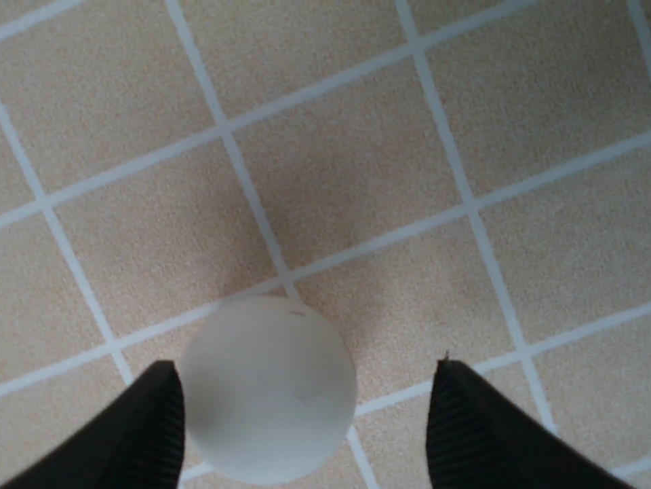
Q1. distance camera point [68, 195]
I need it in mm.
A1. Close to 145 mm.

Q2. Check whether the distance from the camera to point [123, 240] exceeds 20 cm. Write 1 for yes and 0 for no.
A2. 0

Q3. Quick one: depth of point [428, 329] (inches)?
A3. About 6.0 in.

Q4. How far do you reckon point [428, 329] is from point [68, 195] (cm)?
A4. Straight line: 9.4 cm.

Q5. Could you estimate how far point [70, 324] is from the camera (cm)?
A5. Somewhere near 15.1 cm.

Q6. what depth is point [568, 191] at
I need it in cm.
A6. 14.8 cm from the camera.

